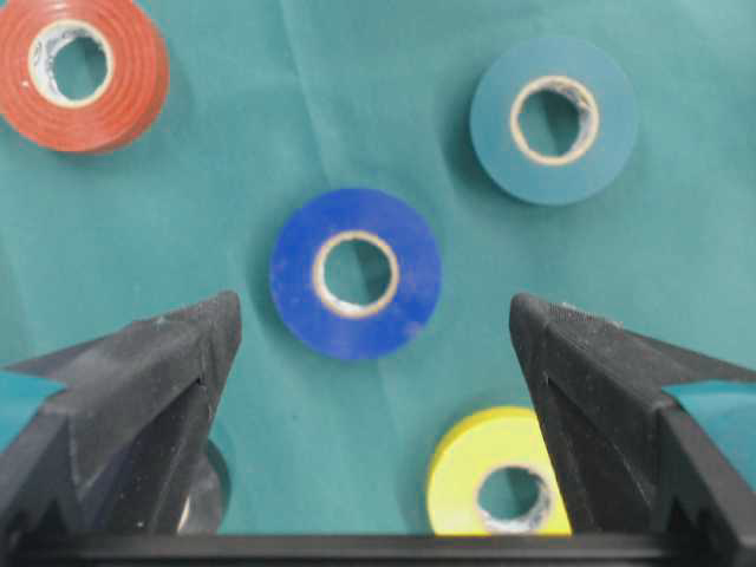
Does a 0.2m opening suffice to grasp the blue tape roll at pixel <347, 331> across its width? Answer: yes
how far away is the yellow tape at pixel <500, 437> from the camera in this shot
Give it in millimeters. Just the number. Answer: 329
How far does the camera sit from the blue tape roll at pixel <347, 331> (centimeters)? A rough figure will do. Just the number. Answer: 33
